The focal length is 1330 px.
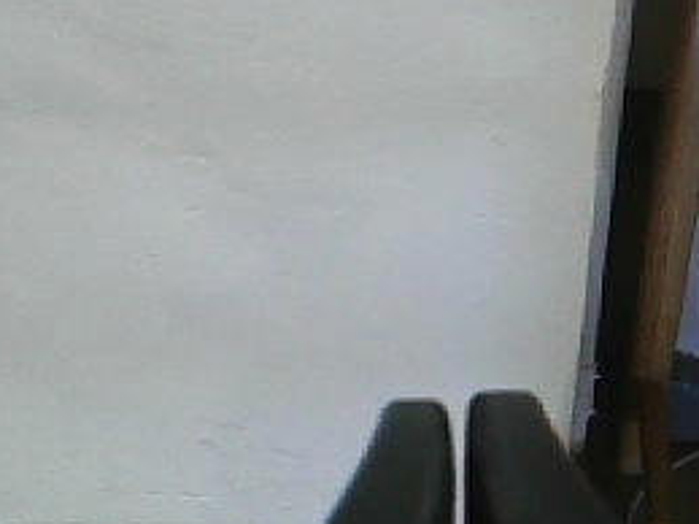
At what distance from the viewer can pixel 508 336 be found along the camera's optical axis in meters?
0.955

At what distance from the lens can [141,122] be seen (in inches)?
34.29

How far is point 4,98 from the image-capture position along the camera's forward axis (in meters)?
0.871

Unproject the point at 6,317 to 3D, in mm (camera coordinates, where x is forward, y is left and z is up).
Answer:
(998, 246, -39)

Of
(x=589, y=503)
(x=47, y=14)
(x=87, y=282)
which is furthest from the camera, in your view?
(x=87, y=282)

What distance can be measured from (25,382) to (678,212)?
0.534 m

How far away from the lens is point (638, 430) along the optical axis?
1240mm

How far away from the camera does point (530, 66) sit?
31.80 inches

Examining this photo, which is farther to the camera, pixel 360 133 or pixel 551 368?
pixel 551 368

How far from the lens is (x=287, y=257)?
930 mm

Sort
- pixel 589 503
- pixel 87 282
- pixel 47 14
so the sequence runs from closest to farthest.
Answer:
1. pixel 589 503
2. pixel 47 14
3. pixel 87 282

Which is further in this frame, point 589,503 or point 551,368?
point 551,368

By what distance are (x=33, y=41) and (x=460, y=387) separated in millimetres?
391

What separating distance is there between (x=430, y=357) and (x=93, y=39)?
333 millimetres

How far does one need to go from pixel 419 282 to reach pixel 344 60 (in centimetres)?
18.4

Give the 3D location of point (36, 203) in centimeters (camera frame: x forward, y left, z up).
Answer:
(92.5, 21.0, 4.0)

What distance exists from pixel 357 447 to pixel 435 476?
0.954 meters

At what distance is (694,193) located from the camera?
3.574 ft

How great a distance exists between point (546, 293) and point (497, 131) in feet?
0.461

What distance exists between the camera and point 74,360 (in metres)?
1.018

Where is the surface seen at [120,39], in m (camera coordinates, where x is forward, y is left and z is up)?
(0.831, 0.141, 0.138)

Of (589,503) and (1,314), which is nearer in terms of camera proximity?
(589,503)

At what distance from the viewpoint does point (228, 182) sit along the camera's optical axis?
0.894 m
